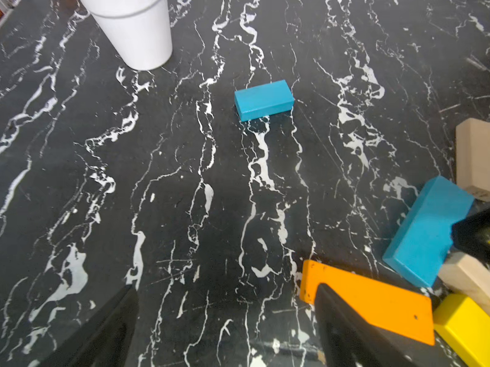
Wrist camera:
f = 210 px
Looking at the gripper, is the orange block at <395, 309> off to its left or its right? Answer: right
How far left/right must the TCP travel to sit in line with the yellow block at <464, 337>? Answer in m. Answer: right: 0.155
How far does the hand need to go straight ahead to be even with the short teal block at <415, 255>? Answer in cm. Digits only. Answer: 4.9
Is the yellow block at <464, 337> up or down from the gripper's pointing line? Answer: down
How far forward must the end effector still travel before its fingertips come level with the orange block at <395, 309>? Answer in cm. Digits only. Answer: 2.6
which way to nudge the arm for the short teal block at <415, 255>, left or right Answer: right
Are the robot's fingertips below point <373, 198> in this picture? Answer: yes
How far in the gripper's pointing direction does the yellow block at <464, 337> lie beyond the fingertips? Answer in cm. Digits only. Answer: 1.4
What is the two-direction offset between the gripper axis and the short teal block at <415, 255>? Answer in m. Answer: right: 0.139 / down: 0.028
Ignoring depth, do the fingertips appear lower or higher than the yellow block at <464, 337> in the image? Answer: higher
